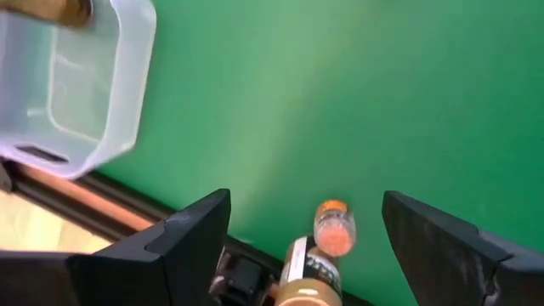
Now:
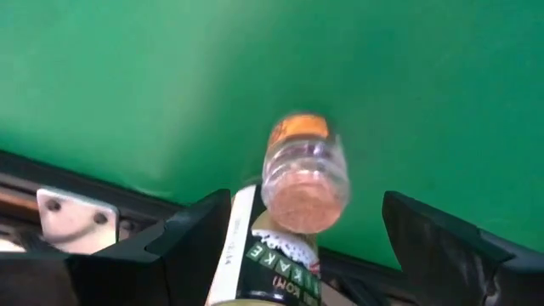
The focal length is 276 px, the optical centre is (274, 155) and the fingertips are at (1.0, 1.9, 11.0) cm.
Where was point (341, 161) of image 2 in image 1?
[352, 223]
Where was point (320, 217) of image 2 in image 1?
[341, 246]
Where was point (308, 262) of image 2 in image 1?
[335, 272]
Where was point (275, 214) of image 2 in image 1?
[320, 244]
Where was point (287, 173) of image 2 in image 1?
[326, 224]
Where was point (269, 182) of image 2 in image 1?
[318, 228]
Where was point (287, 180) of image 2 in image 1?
[326, 228]
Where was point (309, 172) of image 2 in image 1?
[337, 224]
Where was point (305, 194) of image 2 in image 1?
[334, 234]
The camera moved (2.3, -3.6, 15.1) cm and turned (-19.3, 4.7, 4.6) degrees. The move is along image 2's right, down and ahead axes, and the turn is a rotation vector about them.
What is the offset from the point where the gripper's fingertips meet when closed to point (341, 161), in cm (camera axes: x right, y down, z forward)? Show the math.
In image 1: (352, 223)
Lens distortion: small
Without the rotation = (352, 223) rotated by (19.3, -4.7, -4.6) degrees = (328, 123)
Parallax in y = 123 - 161 = -38 px
Pixels from centre = 123 - 155 = -32 px
Depth = (focal length · move down - pixels from centre · move ahead) / parallax = (276 · (-3.6) - (-32) · 15.1) / (-38) = (-993.6 - (-483.2)) / (-38) = -510.4 / (-38) = 13.4 cm
Right of the camera = (x - centre x) · depth / focal length = (341 - 274) · 13.4 / 276 = 3.3 cm
Down from the camera = (y - centre y) · depth / focal length = (161 - 155) · 13.4 / 276 = 0.3 cm
Offset = (right, down, depth) - fingertips = (3.3, 0.3, 13.4) - (1.0, 1.9, 11.0) = (2.3, -1.6, 2.4) cm
Between the fingers? no
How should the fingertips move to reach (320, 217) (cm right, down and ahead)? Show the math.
In image 1: (341, 246)
Lens distortion: small
Without the rotation = (341, 246) rotated by (19.3, -4.7, -4.6) degrees = (318, 145)
Parallax in y = 145 - 217 = -72 px
Pixels from centre = 145 - 155 = -10 px
Depth = (focal length · move down - pixels from centre · move ahead) / parallax = (276 · (-3.6) - (-10) · 15.1) / (-72) = (-993.6 - (-151)) / (-72) = -842.6 / (-72) = 11.7 cm
Right of the camera = (x - centre x) · depth / focal length = (320 - 274) · 11.7 / 276 = 1.9 cm
Down from the camera = (y - centre y) · depth / focal length = (217 - 155) · 11.7 / 276 = 2.6 cm
Offset = (right, down, depth) - fingertips = (1.9, 2.6, 11.7) - (1.0, 1.9, 11.0) = (0.9, 0.7, 0.7) cm
Between the fingers? yes
